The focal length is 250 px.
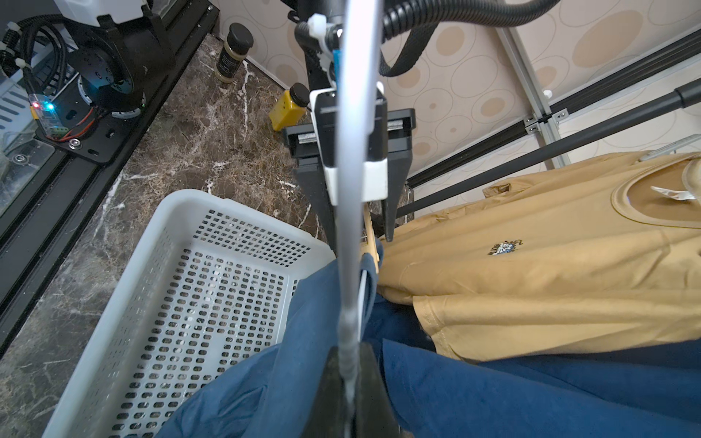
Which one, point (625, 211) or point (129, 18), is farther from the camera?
point (625, 211)

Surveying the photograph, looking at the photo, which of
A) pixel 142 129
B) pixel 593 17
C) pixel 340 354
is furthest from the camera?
pixel 593 17

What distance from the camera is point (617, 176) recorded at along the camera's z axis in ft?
1.170

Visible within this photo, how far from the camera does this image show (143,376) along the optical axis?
307mm

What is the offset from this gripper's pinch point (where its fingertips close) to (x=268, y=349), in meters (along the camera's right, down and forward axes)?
(-0.123, 0.135, 0.273)

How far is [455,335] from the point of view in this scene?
264 mm

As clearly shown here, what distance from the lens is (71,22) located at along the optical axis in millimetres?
253

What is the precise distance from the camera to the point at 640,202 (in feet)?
0.995

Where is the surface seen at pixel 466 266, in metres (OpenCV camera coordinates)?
(0.167, 0.065, 0.350)

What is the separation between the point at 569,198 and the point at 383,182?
0.413 m

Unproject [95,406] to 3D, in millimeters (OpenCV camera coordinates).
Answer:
(-255, 177, 245)

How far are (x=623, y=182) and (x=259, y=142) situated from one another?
605mm

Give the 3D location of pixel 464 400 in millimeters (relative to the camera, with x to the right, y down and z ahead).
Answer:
(90, 133, 191)

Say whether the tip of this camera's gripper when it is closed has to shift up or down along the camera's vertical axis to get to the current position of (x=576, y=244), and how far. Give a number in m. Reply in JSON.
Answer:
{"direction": "up", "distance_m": 0.023}

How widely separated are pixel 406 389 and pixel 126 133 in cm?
47.3

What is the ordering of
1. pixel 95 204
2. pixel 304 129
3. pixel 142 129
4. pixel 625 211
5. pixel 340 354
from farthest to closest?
pixel 142 129 > pixel 95 204 > pixel 625 211 > pixel 304 129 > pixel 340 354

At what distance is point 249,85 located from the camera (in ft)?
1.756

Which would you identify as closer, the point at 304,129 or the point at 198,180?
the point at 304,129

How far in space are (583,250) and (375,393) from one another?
12.54 inches

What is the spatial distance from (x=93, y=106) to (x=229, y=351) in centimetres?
37.4

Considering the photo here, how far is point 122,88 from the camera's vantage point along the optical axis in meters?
0.300

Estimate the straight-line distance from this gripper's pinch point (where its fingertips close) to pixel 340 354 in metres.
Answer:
0.032

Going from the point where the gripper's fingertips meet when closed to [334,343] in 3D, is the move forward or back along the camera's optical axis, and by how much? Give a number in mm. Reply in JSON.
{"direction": "forward", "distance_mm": 64}

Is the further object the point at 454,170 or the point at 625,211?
the point at 454,170

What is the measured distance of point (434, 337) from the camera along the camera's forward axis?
279 millimetres

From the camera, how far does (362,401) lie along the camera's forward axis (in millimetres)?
66

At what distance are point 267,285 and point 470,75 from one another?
0.640 meters
